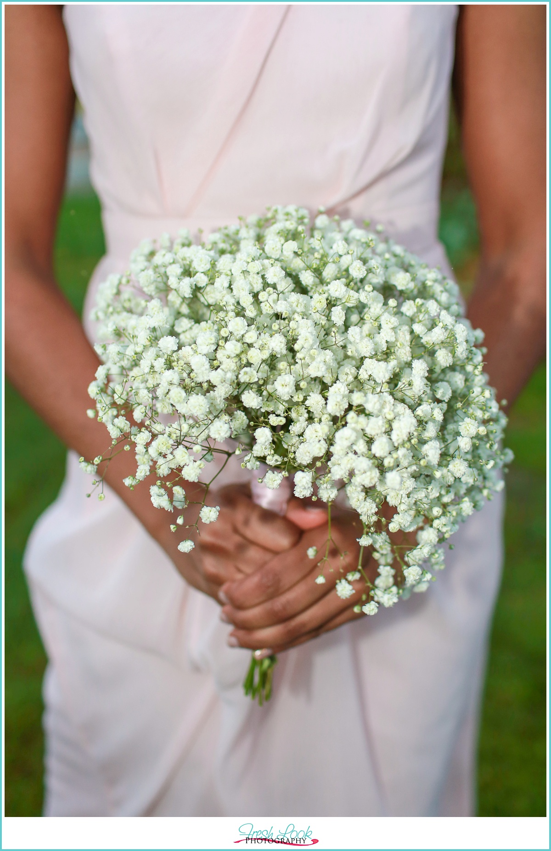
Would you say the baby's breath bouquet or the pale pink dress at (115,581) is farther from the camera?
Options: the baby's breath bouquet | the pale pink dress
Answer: the pale pink dress
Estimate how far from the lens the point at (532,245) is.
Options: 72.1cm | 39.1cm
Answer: 72.1cm
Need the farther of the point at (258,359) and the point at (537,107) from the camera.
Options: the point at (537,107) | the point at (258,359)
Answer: the point at (537,107)
